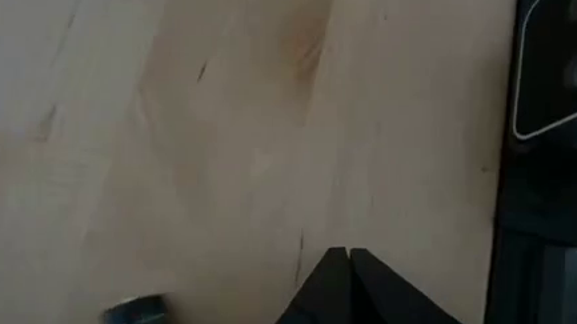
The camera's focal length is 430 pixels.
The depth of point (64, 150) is 0.12 m.
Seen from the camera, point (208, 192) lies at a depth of 0.12 m.
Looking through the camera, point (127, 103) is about 0.12 m away.
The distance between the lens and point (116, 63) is 0.12 m.
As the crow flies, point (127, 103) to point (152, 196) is 0.03 m.
